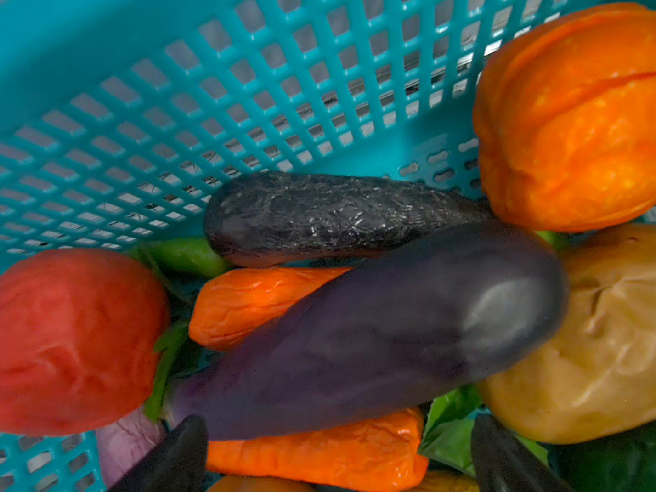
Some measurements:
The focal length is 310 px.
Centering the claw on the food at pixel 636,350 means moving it 93 mm right and 20 mm up.
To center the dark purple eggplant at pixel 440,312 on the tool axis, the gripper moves 31 mm right and 32 mm up.
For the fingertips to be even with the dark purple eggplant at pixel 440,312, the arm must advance 13 mm.
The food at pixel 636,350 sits 95 mm from the camera.
